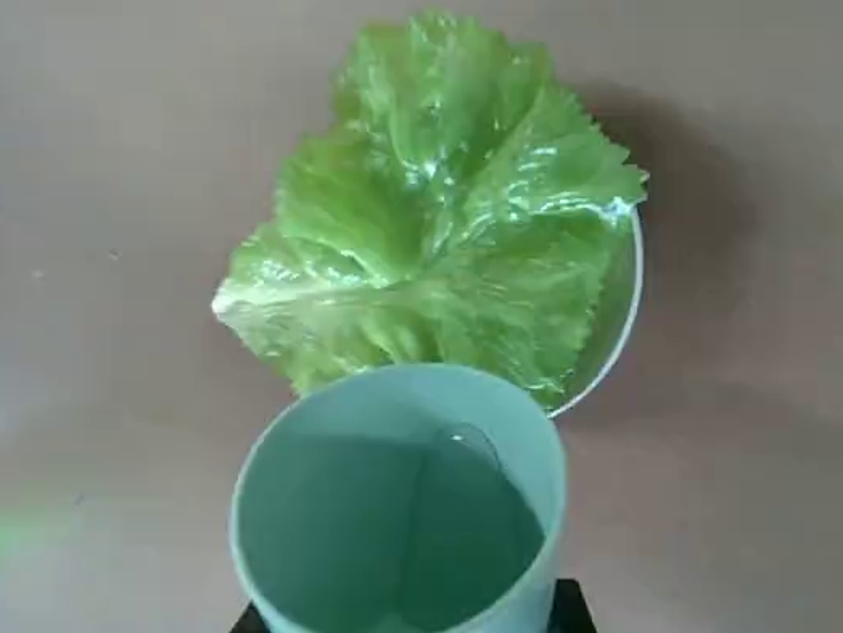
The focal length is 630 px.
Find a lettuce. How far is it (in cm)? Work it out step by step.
Position in the image: (433, 232)
Endpoints: (296, 150), (625, 340)
Span in the image = sqrt((625 - 296)^2 + (340 - 150)^2) = 380 px
Actual span: about 12.3 cm
Depth = focal length * actual span / span in the image = 630 * 12.3 / 380 = 20.4 cm
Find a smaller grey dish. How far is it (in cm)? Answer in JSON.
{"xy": [629, 319], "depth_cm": 19.1}
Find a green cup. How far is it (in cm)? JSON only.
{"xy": [399, 537], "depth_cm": 17.4}
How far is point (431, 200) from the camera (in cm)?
20.6
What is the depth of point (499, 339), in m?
0.21
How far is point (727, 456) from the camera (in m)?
0.24
